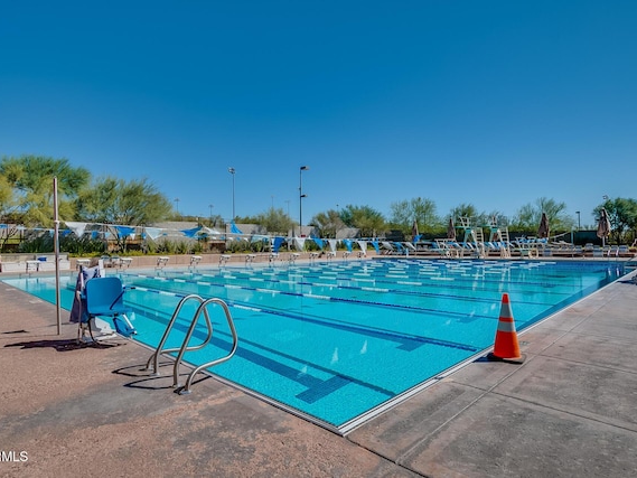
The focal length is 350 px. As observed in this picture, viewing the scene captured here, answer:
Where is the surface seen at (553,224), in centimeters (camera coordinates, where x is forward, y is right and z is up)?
(5549, 3607, 220)

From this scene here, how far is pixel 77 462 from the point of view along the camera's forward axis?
6.33 ft

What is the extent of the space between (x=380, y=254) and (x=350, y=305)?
2619 centimetres

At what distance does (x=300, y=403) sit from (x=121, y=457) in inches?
70.2

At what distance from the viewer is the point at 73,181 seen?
94.5 feet

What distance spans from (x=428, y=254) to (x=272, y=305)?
25920 mm

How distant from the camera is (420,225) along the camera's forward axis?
54693 mm

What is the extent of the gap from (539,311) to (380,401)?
6.04 meters

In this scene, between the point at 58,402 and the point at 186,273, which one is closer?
the point at 58,402

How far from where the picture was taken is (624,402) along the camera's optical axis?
2.74m

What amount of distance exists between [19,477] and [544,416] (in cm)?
323

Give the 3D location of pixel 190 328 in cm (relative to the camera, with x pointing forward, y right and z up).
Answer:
(297, -109, -76)

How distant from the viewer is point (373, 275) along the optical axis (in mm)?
16093

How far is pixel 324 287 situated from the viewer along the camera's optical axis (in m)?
12.6

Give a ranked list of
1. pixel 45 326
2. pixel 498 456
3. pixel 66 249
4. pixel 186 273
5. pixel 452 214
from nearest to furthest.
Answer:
pixel 498 456, pixel 45 326, pixel 186 273, pixel 66 249, pixel 452 214

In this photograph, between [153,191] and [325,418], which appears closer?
[325,418]

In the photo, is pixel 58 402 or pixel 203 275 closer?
pixel 58 402

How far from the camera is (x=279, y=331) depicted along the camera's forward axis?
6485 mm

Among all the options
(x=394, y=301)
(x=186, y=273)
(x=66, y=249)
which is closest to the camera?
(x=394, y=301)

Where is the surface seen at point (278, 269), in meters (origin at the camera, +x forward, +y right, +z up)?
(20.15, -2.33, -1.75)

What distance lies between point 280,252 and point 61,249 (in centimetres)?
1459

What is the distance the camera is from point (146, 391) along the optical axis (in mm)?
2968

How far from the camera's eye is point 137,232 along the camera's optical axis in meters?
24.7
